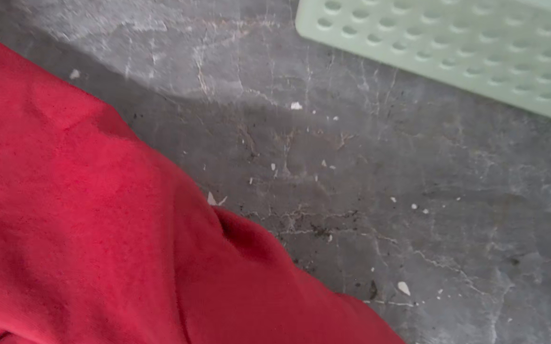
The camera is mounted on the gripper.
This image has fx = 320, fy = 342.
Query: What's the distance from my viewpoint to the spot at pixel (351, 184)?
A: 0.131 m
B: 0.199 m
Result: B: 0.199 m
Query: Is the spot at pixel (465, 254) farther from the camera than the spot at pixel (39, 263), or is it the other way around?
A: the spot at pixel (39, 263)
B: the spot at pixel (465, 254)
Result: B: the spot at pixel (465, 254)
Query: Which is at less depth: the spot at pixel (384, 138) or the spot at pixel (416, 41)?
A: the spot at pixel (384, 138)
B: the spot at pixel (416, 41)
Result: B: the spot at pixel (416, 41)
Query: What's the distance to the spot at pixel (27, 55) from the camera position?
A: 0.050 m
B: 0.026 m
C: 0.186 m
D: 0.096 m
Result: C: 0.186 m
